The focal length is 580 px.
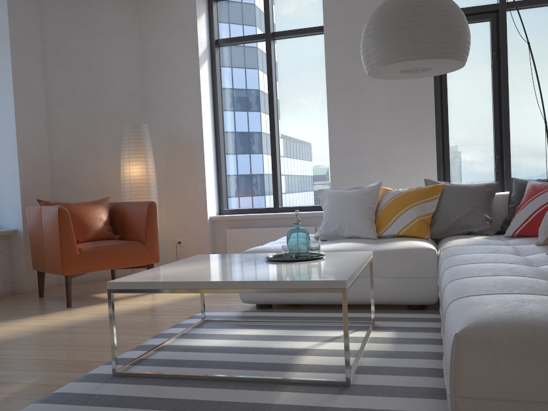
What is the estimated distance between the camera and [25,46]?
5416 millimetres

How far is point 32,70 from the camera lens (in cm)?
550

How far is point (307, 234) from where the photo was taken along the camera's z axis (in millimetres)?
3226

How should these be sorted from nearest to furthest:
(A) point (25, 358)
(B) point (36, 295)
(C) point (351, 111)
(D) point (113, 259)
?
1. (A) point (25, 358)
2. (D) point (113, 259)
3. (B) point (36, 295)
4. (C) point (351, 111)

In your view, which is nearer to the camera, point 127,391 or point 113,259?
point 127,391

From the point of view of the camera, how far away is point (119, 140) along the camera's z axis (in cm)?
602

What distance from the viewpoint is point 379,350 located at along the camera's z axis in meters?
2.83

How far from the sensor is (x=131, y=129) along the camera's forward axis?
561cm

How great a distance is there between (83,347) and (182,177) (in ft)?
10.1

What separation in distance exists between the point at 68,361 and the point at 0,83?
10.9ft

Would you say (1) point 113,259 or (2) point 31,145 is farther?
(2) point 31,145

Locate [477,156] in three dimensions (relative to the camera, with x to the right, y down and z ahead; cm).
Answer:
(200, -48, 574)

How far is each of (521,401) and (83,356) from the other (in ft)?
7.42

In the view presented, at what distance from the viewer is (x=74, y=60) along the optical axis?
581 centimetres

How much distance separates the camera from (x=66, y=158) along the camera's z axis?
576 cm

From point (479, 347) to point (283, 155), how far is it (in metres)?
4.82

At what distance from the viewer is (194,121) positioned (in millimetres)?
6011

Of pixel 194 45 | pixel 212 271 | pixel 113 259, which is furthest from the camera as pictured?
pixel 194 45

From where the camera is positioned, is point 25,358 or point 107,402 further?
point 25,358

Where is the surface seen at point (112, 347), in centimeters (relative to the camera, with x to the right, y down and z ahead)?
(-74, 65, 262)

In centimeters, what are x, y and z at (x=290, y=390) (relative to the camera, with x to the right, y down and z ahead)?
(7, 75, 232)

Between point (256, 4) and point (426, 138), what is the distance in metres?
2.39

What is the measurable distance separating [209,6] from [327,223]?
311cm
